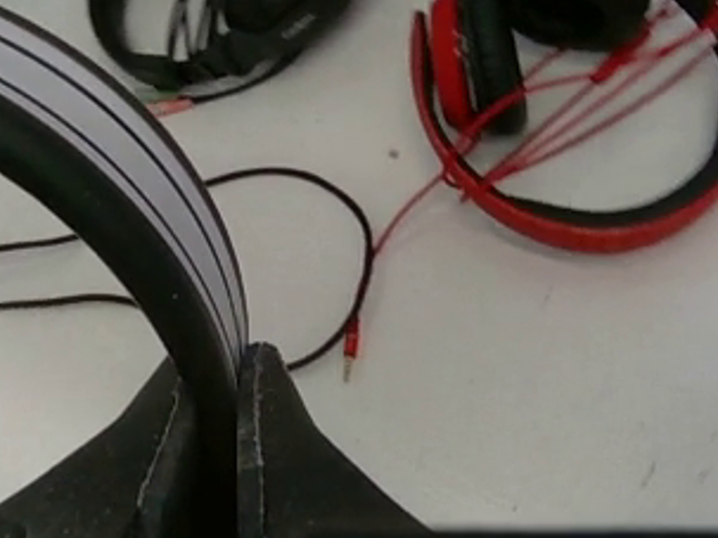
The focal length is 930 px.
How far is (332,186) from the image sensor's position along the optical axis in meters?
0.561

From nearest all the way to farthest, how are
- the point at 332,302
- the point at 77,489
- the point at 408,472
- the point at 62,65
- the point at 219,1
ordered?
the point at 77,489 < the point at 62,65 < the point at 408,472 < the point at 332,302 < the point at 219,1

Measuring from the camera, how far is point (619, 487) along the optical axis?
459mm

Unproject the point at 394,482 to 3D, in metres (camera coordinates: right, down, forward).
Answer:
(0.017, 0.109, 0.481)

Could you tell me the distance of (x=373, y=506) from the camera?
84mm

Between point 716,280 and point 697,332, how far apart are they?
0.030 meters

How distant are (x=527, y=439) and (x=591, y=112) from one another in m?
0.193

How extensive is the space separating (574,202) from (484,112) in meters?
0.078

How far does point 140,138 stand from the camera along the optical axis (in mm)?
112

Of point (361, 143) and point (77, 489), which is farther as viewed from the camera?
point (361, 143)

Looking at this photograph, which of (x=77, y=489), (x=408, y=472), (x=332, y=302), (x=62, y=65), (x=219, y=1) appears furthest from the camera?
(x=219, y=1)

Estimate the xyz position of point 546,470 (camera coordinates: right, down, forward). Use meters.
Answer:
(0.091, 0.099, 0.469)

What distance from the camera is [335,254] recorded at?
542mm

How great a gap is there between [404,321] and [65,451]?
0.209m

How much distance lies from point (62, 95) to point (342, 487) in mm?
53

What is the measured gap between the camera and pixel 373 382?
505mm

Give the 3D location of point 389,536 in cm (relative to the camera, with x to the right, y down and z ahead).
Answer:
(0.1, 1.0, 3.5)

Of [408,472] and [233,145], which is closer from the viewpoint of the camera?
[408,472]

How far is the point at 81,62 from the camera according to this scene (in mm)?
110

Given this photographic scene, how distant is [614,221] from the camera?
47.6cm

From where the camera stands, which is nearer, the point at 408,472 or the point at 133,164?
the point at 133,164

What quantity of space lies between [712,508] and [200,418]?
397 millimetres

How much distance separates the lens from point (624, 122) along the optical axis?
53.7 centimetres
